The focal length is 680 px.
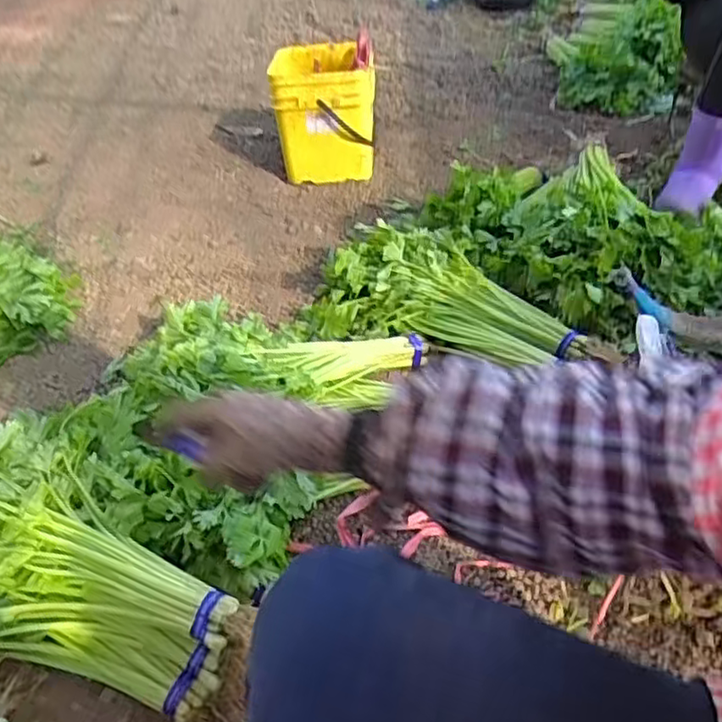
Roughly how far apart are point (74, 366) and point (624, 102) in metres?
1.558

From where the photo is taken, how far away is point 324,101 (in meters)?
1.545

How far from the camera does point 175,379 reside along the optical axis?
3.060 feet

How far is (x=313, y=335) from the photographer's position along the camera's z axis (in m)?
1.186

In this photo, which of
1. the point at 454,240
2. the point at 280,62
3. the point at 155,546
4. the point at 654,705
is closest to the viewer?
the point at 654,705

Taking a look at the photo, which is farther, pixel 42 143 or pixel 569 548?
pixel 42 143

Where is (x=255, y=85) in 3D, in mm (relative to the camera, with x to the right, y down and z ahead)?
(-336, -879, 2162)

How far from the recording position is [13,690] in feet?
2.472

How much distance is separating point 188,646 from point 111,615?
0.302ft

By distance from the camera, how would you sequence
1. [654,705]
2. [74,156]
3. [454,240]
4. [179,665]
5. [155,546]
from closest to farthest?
[654,705] < [179,665] < [155,546] < [454,240] < [74,156]

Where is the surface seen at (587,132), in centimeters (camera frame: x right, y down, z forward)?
(61.0, -61.4, 182.4)

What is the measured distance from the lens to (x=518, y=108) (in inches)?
76.31

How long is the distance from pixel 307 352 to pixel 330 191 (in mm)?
708

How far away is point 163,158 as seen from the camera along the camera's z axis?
1.816m

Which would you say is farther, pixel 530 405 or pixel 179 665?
pixel 179 665

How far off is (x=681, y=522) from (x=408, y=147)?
1584 millimetres

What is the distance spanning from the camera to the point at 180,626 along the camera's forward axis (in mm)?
709

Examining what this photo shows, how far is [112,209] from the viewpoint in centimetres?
162.0

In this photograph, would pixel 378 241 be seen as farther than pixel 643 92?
No

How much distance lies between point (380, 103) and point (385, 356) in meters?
1.162

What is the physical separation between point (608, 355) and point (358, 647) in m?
0.858

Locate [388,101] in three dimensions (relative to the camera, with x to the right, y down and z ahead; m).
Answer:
(0.082, -0.772, 2.016)

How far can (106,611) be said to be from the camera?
733 millimetres
